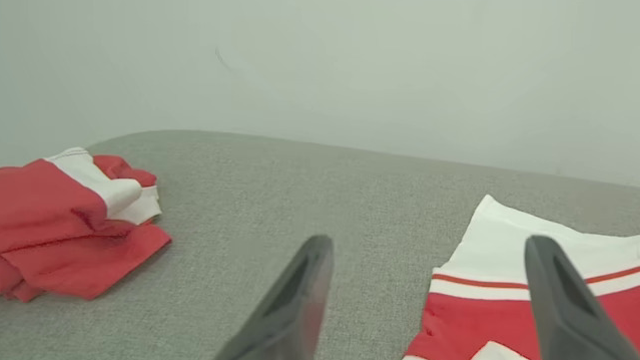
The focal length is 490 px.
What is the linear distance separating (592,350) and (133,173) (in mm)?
349

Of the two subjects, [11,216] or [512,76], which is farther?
[512,76]

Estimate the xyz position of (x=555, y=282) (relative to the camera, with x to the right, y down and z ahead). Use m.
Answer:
(0.042, 0.019, 0.083)

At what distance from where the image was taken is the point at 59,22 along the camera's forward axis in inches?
26.33

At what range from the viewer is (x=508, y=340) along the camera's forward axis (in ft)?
0.814

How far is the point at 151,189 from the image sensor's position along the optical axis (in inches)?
14.97

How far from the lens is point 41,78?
2.341 ft

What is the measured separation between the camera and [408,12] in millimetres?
566

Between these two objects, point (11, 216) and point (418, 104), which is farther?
point (418, 104)

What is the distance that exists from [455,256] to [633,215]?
0.621 ft

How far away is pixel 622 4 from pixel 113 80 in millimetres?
626

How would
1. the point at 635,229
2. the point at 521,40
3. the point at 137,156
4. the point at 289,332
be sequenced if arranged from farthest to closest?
1. the point at 521,40
2. the point at 137,156
3. the point at 635,229
4. the point at 289,332

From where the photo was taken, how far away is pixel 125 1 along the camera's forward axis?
63.8 centimetres

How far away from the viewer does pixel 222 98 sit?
0.670m

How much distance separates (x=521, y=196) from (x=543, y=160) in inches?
9.88

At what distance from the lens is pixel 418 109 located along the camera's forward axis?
2.027 ft

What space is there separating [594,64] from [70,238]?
54.6 centimetres

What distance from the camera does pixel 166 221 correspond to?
0.363 m

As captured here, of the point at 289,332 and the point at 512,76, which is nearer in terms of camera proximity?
the point at 289,332

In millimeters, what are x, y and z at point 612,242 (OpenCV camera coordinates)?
(202, 43, 311)

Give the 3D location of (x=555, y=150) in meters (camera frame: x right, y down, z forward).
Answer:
(0.305, -0.039, 0.602)

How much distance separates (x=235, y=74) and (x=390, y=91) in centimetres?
19.3

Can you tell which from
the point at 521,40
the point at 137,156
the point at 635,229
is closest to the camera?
the point at 635,229
